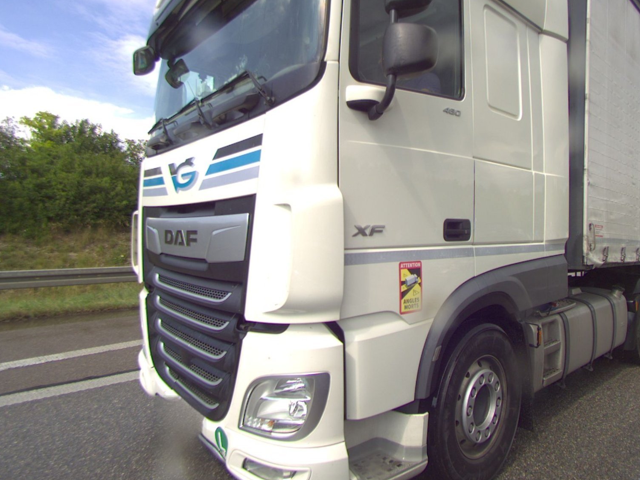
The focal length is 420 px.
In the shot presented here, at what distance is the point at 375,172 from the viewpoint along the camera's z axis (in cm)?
174

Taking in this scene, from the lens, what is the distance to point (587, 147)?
3.58 metres

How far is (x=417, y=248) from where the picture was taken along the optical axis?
2329mm

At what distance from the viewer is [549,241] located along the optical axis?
3.02 meters

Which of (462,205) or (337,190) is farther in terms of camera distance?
(462,205)

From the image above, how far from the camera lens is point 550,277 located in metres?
4.96

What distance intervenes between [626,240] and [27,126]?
18.9 metres

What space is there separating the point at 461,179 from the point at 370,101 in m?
0.83

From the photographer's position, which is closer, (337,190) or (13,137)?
(337,190)

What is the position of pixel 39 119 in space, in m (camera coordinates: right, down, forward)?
(-10.53, -4.39, 16.53)

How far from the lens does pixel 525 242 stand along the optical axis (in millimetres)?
2747

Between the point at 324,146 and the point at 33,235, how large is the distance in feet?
49.6

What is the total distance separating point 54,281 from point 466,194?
8.15 meters

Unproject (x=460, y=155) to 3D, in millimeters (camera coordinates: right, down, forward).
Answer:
(793, -457, 2342)

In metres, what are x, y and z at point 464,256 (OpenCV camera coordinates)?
(0.88, 0.10, 2.52)

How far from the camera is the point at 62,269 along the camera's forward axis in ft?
26.6

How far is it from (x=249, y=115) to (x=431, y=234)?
1.17m

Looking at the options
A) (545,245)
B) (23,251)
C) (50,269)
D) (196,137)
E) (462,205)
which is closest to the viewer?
(462,205)

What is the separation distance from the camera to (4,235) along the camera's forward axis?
1354 cm

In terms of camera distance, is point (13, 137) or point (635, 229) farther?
point (13, 137)

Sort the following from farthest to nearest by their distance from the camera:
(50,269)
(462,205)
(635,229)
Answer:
(50,269)
(635,229)
(462,205)

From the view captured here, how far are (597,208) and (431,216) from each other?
2492mm

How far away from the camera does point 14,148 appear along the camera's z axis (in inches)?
576
